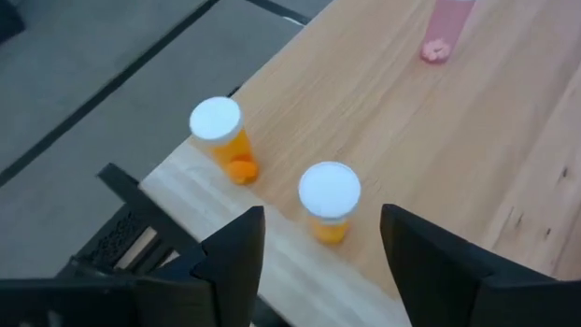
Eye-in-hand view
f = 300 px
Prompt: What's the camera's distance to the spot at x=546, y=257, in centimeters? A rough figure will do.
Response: 17 cm

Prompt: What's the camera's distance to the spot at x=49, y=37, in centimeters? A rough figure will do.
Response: 186 cm

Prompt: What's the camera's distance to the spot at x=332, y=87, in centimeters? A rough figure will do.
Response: 24 cm

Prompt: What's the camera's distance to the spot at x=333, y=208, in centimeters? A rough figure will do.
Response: 13 cm

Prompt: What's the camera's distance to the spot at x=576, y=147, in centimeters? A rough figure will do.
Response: 19 cm

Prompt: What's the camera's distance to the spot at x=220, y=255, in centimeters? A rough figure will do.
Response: 7 cm

